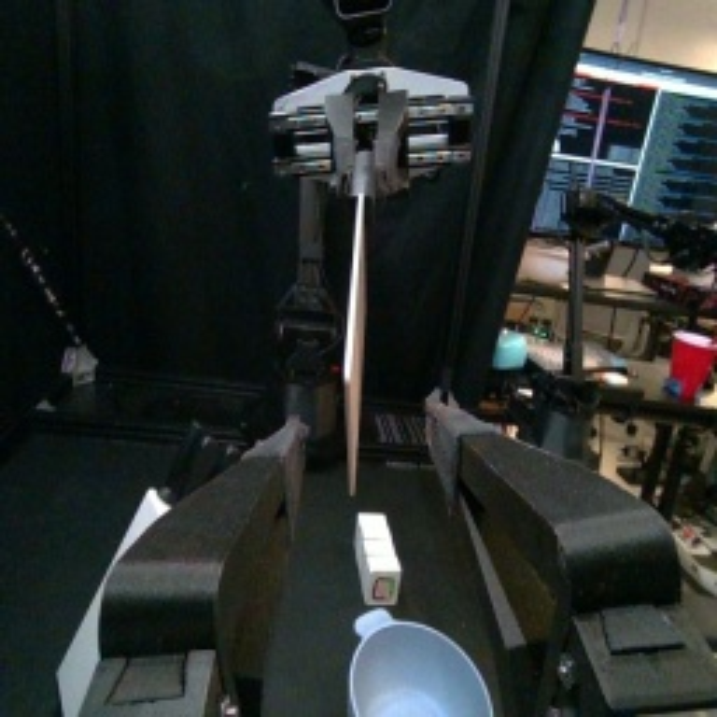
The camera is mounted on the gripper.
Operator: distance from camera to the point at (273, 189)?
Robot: 88.9 cm
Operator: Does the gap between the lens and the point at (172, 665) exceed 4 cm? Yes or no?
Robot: yes
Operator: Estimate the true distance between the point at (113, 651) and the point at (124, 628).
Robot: 0.3 cm
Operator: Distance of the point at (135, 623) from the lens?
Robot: 6.8 cm
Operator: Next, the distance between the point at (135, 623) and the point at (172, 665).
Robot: 0.8 cm
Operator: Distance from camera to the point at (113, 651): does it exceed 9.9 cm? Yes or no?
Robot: no
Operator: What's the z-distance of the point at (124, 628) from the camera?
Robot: 6.8 cm
